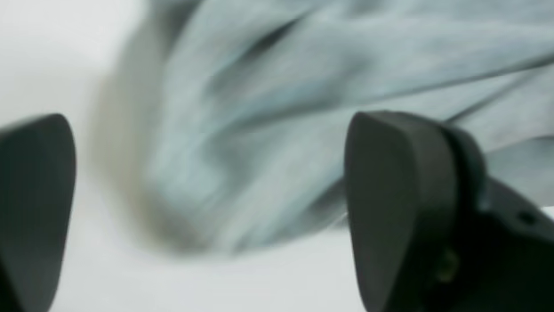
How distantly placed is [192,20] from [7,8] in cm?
7.5

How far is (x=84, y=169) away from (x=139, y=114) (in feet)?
0.107

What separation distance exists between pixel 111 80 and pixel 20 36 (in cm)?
4.0

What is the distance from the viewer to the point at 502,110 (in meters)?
0.228

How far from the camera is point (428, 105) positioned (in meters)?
0.222

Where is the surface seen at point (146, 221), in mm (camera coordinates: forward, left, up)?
(200, 56, -28)

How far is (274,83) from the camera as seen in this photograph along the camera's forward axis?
20.9 cm

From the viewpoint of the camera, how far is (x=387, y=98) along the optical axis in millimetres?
218

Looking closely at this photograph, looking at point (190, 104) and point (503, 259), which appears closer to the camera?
point (503, 259)

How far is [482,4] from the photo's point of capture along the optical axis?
23.2 centimetres

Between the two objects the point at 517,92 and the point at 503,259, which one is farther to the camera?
the point at 517,92

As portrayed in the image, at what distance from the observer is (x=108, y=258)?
19.8 cm

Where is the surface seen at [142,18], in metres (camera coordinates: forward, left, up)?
(0.198, 0.056, 0.057)

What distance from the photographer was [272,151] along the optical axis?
211 mm

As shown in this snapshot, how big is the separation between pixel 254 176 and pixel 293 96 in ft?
0.126

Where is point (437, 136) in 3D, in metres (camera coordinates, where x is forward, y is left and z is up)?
(0.082, -0.026, 0.003)

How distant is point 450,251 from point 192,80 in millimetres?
146

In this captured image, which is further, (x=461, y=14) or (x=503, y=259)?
(x=461, y=14)

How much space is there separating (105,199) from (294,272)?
0.289 feet

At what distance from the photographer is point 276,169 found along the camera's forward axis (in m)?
0.211

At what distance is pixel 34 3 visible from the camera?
188 mm
